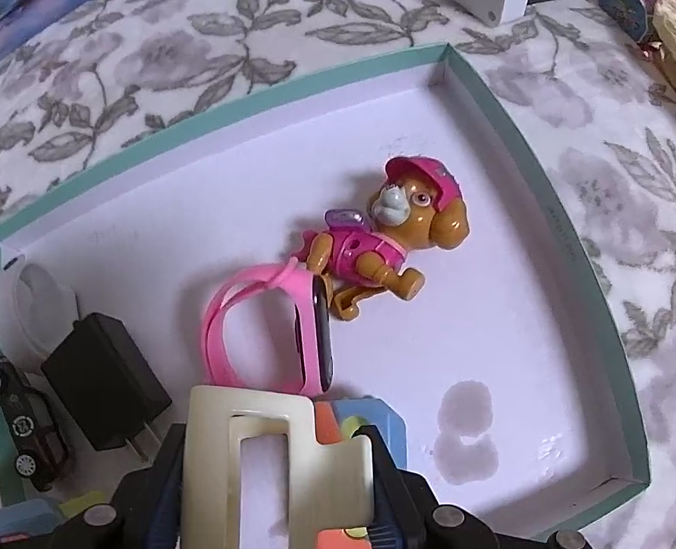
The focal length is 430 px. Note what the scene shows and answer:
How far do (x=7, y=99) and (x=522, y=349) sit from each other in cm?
43.4

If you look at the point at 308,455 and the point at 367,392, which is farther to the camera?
the point at 367,392

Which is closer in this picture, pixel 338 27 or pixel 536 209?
pixel 536 209

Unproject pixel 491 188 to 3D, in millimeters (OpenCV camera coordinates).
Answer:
(78, -44, 202)

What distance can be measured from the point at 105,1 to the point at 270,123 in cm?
27.1

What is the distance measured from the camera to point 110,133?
0.790 ft

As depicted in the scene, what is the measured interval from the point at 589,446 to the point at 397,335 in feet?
0.351

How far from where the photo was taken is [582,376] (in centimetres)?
17.0

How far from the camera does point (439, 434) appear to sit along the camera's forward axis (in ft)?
0.552

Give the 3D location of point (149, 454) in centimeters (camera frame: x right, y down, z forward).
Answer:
(-8.7, 8.4, 17.3)

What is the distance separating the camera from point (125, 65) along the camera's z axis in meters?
0.262

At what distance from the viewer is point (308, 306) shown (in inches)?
5.79

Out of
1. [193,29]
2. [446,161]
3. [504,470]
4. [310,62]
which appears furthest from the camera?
[193,29]

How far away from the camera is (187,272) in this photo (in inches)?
7.90

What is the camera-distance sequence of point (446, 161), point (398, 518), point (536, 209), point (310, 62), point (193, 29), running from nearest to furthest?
point (398, 518), point (536, 209), point (446, 161), point (310, 62), point (193, 29)

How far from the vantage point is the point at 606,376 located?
0.519ft

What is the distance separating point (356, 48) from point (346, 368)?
0.637 ft

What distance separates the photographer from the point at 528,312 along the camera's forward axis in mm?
182

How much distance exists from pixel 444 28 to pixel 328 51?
0.267 ft

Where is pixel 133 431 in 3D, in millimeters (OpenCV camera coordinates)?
(-90, 70, 165)

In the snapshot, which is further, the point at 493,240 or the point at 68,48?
the point at 68,48

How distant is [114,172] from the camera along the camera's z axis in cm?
20.6

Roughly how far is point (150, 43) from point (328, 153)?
182mm
